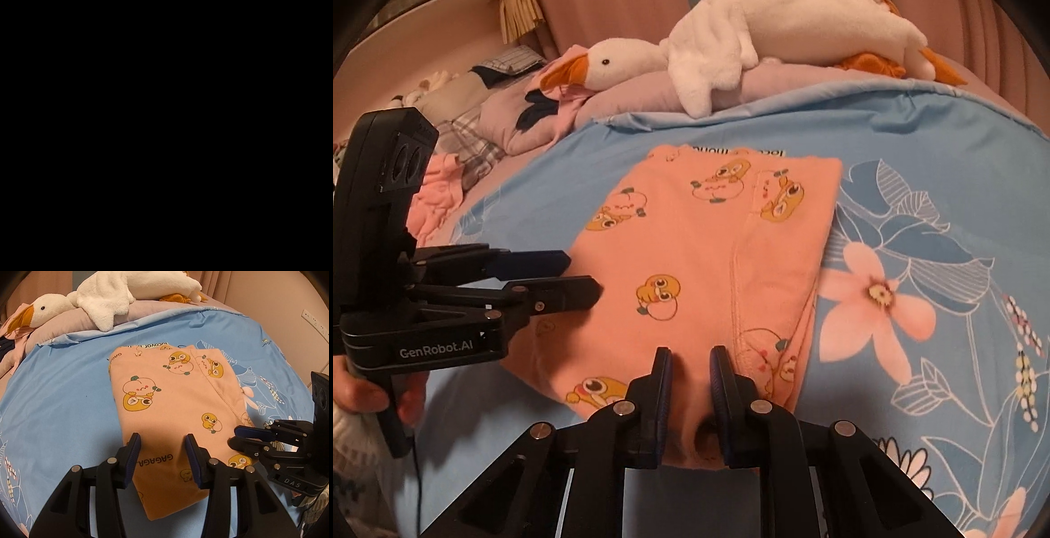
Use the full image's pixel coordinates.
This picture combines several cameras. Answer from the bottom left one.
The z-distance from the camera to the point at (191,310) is 12.1 inches.
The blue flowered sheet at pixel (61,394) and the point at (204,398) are 8.7 inches apart.
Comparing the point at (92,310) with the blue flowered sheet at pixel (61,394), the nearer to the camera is the blue flowered sheet at pixel (61,394).
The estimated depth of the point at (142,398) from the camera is 5.5 inches.
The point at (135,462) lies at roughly 3.6 inches from the camera.
